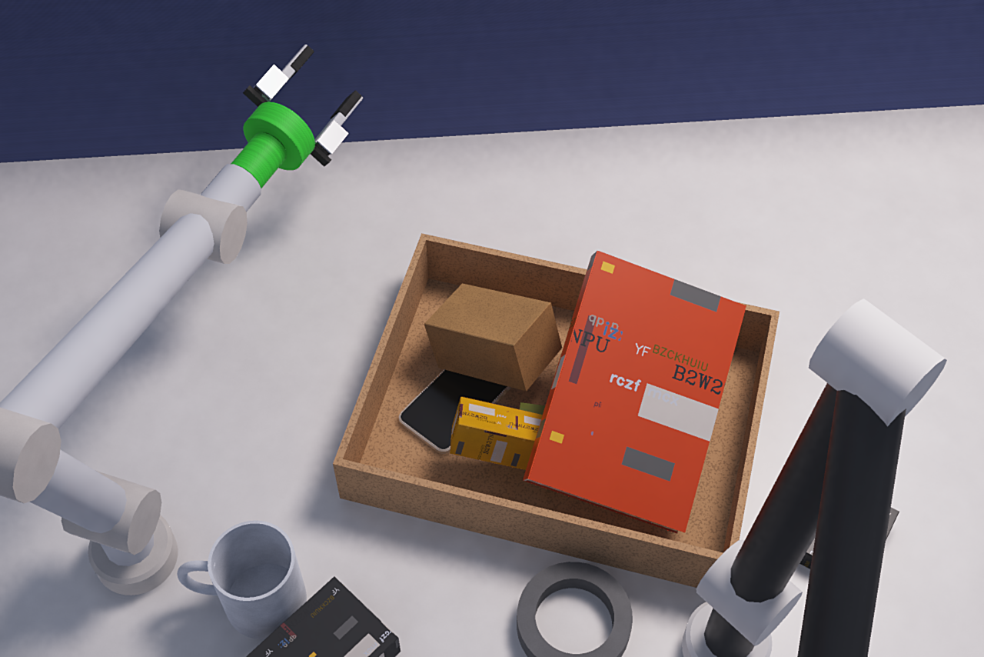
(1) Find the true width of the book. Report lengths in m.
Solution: The estimated width of the book is 0.17 meters.
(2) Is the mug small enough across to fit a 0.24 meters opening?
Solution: yes
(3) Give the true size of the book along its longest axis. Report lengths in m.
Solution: The object referred to as the book is roughly 0.24 meters long.
